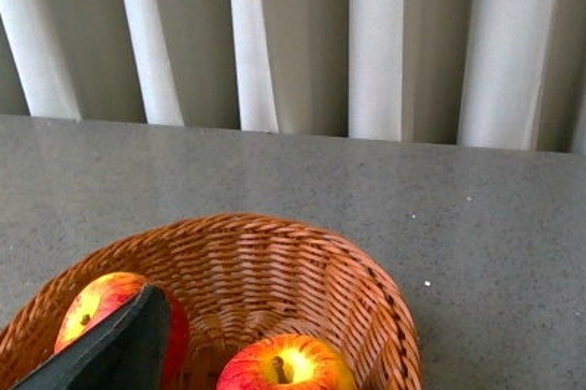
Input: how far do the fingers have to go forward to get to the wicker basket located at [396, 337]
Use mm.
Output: 162
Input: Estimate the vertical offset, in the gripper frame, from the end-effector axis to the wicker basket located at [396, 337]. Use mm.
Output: 169 down
